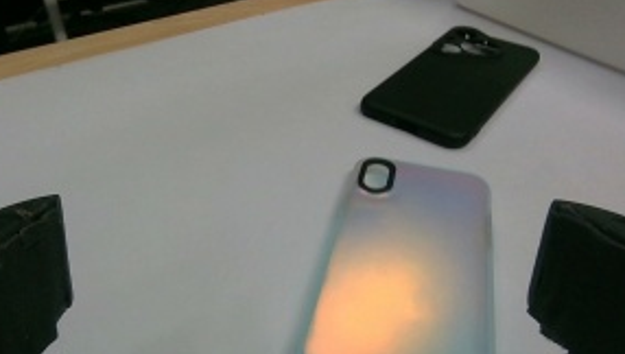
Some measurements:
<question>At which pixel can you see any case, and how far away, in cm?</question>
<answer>(398,298), 22.0 centimeters</answer>
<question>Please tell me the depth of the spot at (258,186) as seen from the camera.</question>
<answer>27.3 centimeters</answer>
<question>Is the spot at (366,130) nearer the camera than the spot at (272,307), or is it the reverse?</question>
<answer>The spot at (272,307)</answer>
